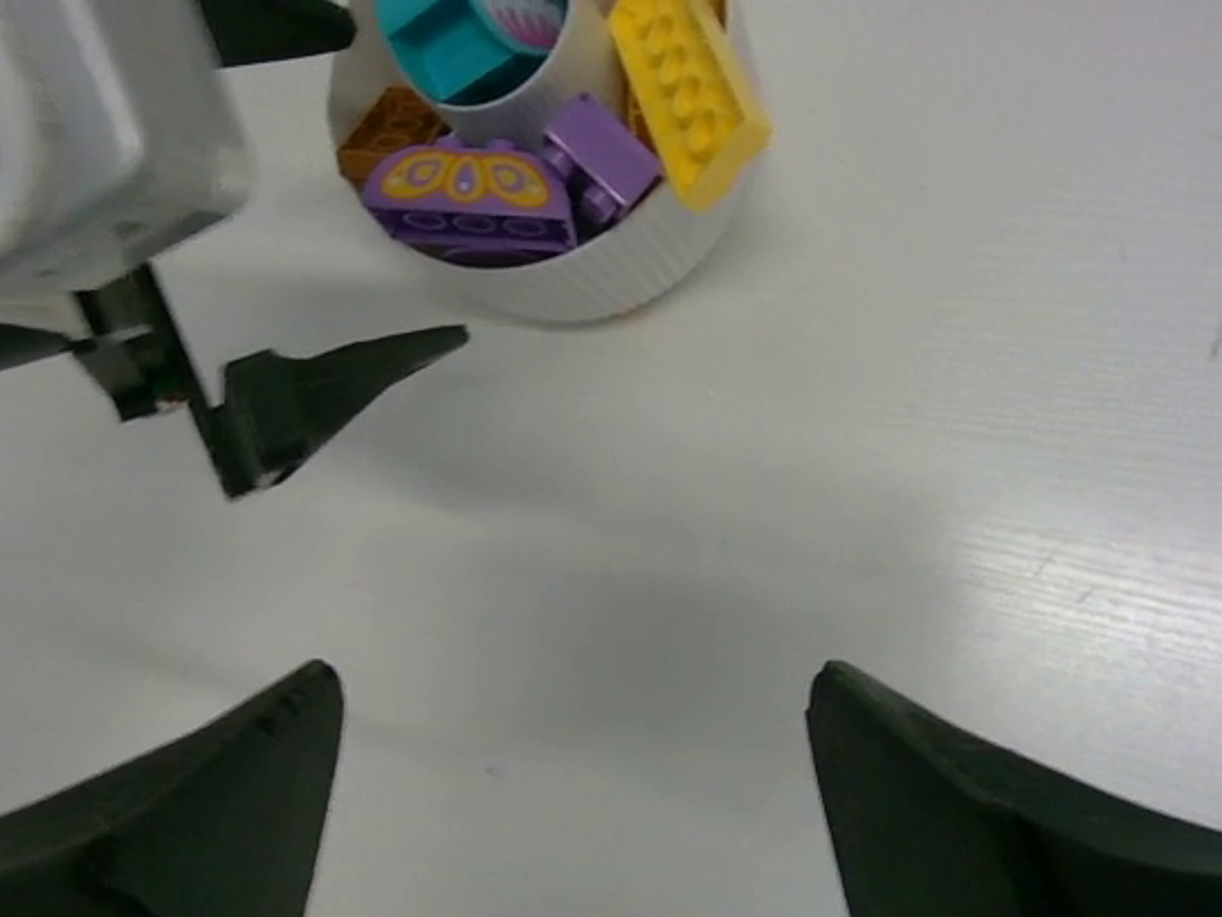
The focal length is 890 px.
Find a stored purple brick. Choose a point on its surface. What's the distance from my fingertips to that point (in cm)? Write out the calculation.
Where the fingertips would meet: at (574, 684), depth ≈ 14.9 cm
Stored purple brick: at (591, 151), depth ≈ 25.0 cm
Forward = object depth − fingertip depth = 25.0 − 14.9 = 10.1 cm
Right of the fingertips ≈ 0.4 cm
Down from the fingertips ≈ -13.5 cm
Distance = √(forward² + right² + down²) = √(10.1² + 0.4² + (-13.5)²) = 16.9 cm
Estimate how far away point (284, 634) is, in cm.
43.2
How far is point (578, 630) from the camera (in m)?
0.38
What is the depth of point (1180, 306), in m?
0.31
